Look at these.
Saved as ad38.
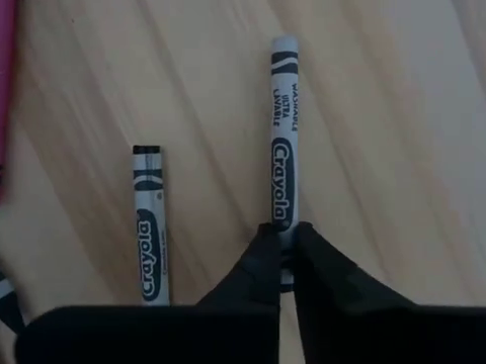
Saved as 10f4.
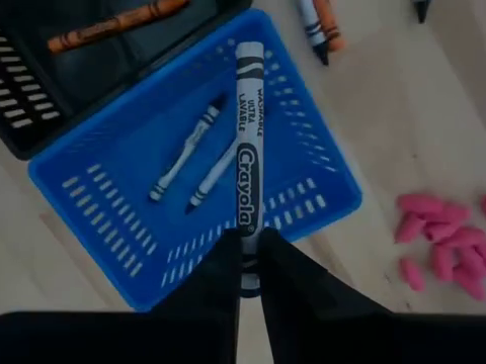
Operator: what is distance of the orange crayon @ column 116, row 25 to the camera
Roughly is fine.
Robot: Approximately 20 centimetres
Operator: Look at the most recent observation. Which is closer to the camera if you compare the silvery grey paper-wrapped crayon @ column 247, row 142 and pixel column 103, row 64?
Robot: The silvery grey paper-wrapped crayon @ column 247, row 142
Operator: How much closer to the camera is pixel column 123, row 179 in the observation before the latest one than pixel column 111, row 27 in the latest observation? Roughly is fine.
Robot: 9 centimetres
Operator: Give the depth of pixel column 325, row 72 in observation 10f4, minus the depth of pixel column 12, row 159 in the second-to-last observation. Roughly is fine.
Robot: 11 centimetres
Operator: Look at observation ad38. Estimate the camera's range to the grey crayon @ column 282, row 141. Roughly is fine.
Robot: Approximately 10 centimetres
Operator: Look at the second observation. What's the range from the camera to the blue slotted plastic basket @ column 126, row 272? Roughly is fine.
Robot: Approximately 20 centimetres
